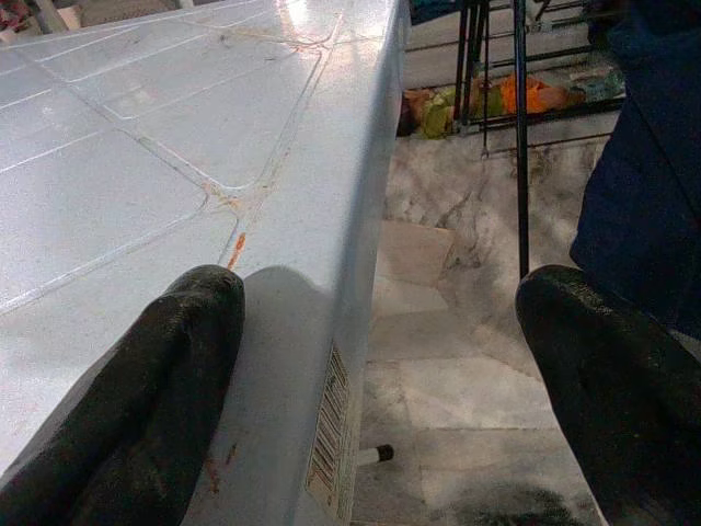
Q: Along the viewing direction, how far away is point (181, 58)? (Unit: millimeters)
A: That's 286 millimeters.
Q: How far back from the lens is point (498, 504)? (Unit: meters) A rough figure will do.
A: It's about 0.69 meters away.
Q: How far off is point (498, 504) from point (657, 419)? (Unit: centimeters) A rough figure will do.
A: Roughly 75 centimeters.
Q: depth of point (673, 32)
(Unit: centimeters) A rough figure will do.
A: Depth: 31 centimeters.
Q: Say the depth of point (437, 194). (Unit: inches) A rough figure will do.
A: Point (437, 194) sits about 48 inches away.
